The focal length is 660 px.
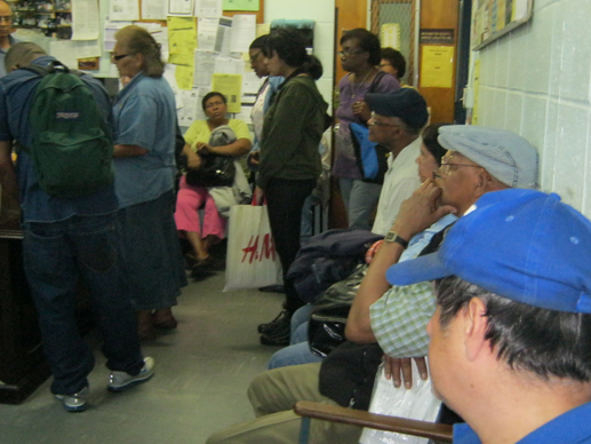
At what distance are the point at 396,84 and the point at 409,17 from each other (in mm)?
1443

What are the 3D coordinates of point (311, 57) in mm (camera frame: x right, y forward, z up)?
(96, 3929, 982)

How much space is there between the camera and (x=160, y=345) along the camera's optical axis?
3.26 meters

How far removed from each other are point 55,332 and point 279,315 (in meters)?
1.21

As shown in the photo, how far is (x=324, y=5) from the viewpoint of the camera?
493 cm

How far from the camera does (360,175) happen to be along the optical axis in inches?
138

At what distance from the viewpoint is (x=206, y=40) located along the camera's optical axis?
5.08 metres

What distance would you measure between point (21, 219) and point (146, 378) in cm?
84

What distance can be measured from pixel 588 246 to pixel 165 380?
2372mm

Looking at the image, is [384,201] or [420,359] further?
[384,201]

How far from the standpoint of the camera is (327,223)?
488cm

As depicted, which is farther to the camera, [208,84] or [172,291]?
[208,84]

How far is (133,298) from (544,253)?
2.67 m

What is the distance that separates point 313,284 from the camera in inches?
81.2

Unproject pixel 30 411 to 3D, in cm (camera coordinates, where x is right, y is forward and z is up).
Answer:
(-102, 255, -73)

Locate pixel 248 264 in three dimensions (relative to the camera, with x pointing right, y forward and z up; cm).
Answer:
(-25, 350, -23)

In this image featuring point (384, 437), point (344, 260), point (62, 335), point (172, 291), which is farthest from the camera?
point (172, 291)

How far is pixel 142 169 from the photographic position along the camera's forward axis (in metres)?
3.00

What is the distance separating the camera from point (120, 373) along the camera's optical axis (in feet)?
8.93

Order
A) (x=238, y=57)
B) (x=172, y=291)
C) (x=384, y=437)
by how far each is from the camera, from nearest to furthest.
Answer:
(x=384, y=437), (x=172, y=291), (x=238, y=57)

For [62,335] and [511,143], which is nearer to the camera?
[511,143]

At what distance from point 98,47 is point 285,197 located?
9.40 ft

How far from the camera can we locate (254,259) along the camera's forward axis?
3.51 meters
